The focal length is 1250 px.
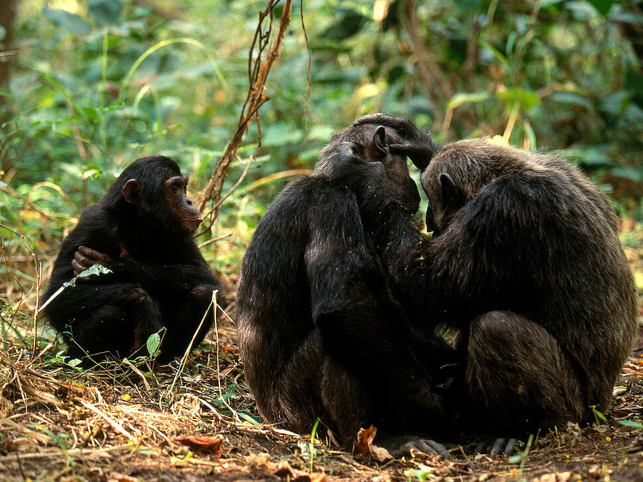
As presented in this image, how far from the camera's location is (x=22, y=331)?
10.2m

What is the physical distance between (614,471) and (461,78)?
15260 millimetres

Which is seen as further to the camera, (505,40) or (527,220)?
(505,40)

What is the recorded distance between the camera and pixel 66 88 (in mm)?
17300

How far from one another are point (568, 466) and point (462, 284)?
1366 millimetres

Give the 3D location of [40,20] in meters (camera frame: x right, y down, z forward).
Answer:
(-5.91, -4.65, 26.25)

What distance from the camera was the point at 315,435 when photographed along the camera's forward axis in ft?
23.8

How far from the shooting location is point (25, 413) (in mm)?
6218

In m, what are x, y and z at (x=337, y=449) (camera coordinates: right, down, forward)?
(0.09, 1.19, 7.13)

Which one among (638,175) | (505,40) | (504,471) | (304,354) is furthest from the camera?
(505,40)

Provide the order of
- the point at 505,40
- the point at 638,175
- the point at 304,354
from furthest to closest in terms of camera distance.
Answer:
1. the point at 505,40
2. the point at 638,175
3. the point at 304,354

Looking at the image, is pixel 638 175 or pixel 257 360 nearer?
pixel 257 360

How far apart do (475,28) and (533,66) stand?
2.36 meters

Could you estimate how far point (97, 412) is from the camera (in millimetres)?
6586

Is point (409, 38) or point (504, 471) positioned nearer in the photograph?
point (504, 471)

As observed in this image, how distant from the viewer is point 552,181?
718cm

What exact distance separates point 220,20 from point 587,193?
73.1ft

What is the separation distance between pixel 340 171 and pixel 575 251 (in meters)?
1.59

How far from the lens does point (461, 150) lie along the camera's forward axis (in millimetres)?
7855

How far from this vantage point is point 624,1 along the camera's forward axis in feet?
60.7

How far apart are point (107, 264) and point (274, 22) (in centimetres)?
998

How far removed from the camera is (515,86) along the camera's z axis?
1738 centimetres

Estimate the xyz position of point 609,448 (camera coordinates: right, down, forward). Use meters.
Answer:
(1.51, 1.09, 6.54)
